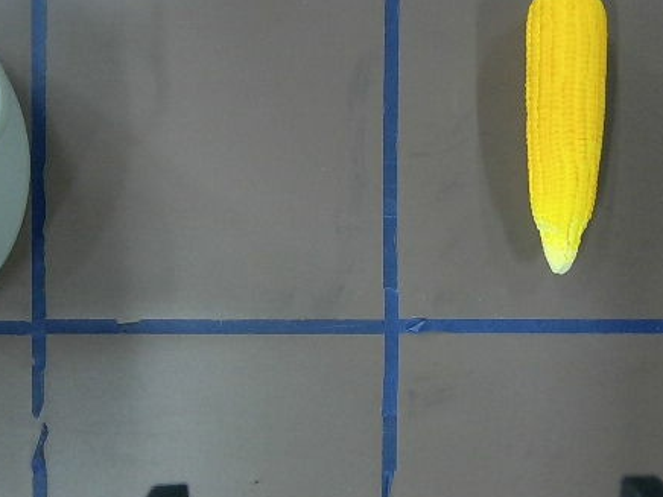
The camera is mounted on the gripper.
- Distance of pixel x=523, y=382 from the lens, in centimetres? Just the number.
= 49.0
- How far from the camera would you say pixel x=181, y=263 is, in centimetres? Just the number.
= 49.0
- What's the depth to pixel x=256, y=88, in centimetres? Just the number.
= 48.5
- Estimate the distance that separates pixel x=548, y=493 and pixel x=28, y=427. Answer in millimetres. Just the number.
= 366
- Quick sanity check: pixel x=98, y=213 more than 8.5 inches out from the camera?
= yes
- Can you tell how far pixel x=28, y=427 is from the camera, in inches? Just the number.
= 19.6
